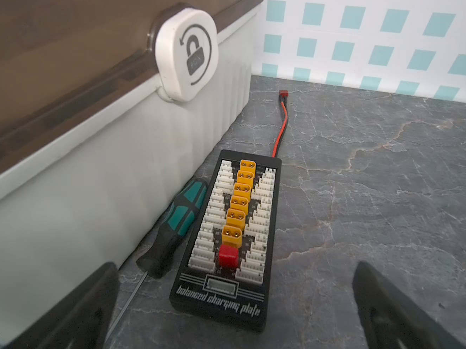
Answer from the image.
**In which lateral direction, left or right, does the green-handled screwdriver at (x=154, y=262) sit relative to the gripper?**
Left

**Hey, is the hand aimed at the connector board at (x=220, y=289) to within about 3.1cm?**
Nope

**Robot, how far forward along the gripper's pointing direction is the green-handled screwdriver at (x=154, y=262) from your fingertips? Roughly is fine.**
About 2in

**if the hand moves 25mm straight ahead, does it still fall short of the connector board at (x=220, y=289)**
Yep

